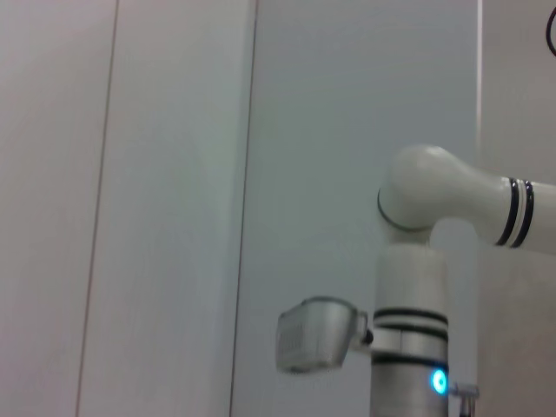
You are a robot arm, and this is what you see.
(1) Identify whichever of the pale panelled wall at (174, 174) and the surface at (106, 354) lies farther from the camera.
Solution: pale panelled wall at (174, 174)
